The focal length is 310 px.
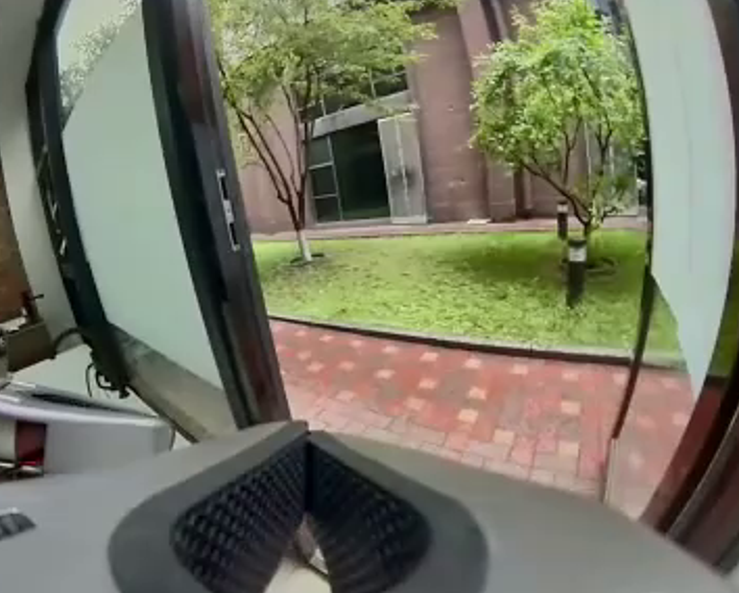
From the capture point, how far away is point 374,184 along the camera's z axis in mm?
7498

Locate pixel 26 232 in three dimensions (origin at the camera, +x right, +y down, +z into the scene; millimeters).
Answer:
(-2729, -457, 1555)

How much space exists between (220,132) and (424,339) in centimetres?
201.1

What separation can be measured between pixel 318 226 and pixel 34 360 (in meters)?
7.944

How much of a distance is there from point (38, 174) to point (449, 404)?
3.333 m

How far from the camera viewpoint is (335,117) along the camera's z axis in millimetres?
7178

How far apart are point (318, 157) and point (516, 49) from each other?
6.201 metres

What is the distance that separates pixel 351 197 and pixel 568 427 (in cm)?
744.6

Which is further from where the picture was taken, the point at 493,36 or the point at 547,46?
the point at 493,36

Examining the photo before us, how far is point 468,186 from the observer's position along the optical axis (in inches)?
252.72

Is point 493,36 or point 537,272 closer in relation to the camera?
point 537,272

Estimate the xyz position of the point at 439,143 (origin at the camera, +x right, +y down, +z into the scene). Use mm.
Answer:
(1598, -3264, 6322)

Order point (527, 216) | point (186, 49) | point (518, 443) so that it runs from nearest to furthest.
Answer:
1. point (186, 49)
2. point (518, 443)
3. point (527, 216)

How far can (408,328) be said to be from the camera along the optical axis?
2.505 metres

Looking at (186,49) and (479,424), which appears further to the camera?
(479,424)

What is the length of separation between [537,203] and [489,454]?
5.829 metres

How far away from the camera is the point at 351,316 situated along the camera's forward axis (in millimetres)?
2868

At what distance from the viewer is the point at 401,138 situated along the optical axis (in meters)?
6.691

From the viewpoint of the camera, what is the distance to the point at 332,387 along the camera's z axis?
1928 millimetres

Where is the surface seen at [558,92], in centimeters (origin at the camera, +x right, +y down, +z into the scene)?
(169.7, -167.4, 223.7)

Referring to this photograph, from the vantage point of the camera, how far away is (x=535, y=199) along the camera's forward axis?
5791mm

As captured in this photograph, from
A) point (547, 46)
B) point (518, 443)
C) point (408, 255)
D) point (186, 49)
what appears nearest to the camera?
point (186, 49)

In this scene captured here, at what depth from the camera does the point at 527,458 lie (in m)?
1.259
